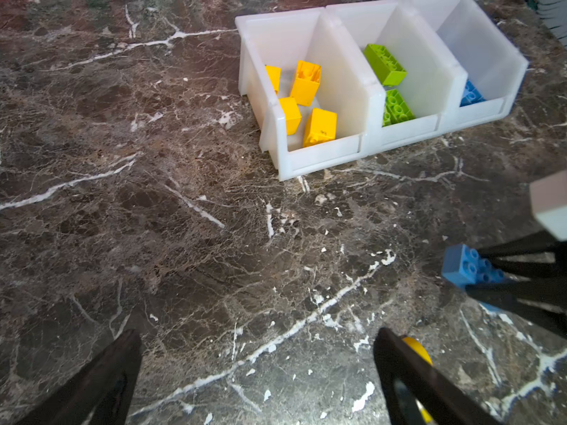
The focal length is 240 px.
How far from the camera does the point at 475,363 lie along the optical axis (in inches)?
11.19

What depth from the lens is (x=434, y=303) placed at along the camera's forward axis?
29.6cm

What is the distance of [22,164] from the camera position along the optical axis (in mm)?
234

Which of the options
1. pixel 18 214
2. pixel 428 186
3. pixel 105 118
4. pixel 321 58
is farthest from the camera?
pixel 428 186

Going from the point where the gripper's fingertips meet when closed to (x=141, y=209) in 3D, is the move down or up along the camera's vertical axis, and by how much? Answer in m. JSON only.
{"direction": "up", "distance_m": 0.051}

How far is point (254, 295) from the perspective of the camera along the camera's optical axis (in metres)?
0.251

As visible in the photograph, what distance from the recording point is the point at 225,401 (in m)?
0.217

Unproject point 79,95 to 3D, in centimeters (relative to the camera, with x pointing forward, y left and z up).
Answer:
(27.6, 26.5, 14.3)

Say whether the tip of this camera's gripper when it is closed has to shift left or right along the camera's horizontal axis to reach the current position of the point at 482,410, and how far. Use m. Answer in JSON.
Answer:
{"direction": "right", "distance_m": 0.060}

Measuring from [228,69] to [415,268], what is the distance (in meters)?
0.353

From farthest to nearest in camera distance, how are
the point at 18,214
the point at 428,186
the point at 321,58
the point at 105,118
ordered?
the point at 428,186 → the point at 321,58 → the point at 105,118 → the point at 18,214

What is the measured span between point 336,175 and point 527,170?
0.300 m

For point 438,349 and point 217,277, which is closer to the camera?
point 217,277

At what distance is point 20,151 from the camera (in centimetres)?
23.8

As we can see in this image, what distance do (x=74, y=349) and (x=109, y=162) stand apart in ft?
0.601

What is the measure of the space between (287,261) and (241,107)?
0.675ft

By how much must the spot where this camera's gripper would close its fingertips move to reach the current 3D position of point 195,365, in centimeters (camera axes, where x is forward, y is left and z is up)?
(12.4, 7.0, -8.6)

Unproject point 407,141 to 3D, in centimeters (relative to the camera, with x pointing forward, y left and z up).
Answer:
(32.6, -15.6, 8.6)

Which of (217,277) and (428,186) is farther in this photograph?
(428,186)

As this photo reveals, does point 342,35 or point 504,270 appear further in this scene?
point 342,35

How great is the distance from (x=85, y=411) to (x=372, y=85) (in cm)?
32.0

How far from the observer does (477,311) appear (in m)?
0.305

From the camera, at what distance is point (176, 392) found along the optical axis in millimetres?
209

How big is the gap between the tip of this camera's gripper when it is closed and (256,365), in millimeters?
164

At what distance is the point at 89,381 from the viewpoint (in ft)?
0.206

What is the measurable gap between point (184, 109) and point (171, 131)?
38 millimetres

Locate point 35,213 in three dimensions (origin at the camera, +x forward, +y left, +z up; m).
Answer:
(0.223, 0.263, -0.001)
